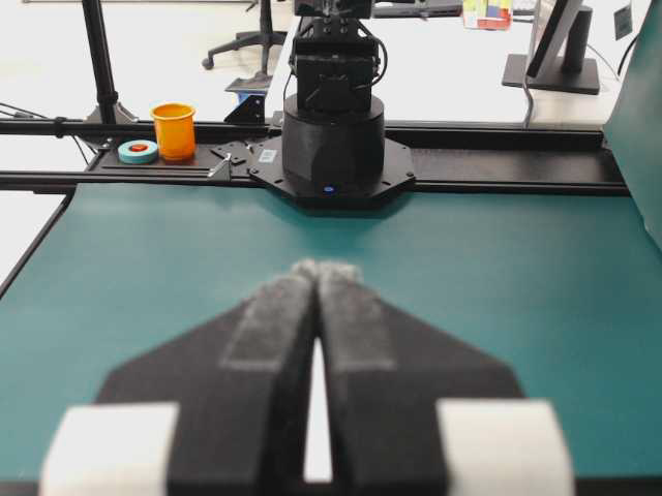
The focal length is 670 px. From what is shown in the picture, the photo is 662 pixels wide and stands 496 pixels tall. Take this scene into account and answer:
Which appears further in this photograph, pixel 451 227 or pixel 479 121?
pixel 479 121

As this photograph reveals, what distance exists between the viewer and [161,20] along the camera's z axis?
144.98 inches

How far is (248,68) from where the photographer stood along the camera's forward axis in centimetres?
305.2

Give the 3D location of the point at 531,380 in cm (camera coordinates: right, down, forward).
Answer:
(16.6, 10.0, 54.5)

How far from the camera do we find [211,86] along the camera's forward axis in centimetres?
276.8

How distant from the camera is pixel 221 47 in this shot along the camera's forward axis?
3311 mm

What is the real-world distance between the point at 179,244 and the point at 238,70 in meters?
2.452

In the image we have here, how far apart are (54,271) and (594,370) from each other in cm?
51.1

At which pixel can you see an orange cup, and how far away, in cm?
(173, 128), 86.7 cm

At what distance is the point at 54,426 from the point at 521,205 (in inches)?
22.15

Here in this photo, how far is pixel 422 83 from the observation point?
1205mm

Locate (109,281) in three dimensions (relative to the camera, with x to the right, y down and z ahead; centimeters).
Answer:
(-21.2, 2.3, 65.4)

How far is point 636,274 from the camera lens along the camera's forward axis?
0.681 m

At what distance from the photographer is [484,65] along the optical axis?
130.1 cm

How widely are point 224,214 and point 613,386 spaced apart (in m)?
0.444

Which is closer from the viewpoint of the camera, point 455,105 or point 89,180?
point 89,180

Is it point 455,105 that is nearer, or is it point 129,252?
point 129,252

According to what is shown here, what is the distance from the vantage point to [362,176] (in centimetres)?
77.8
